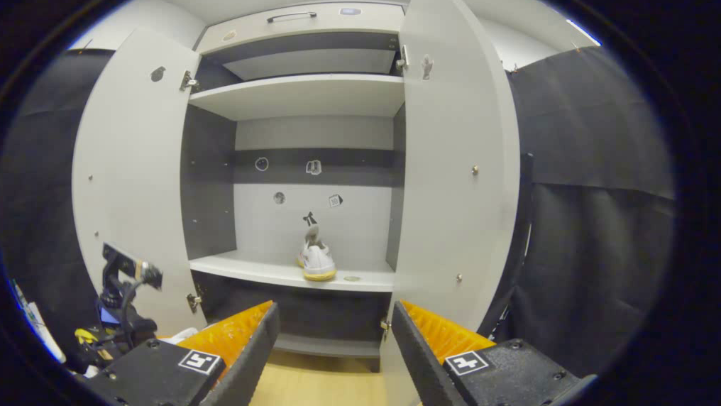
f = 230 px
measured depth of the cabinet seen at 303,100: 49.6 cm.
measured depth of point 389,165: 67.2 cm.
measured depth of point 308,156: 66.5 cm.
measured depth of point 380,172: 67.4 cm.
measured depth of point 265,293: 63.5 cm.
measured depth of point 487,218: 15.1 cm.
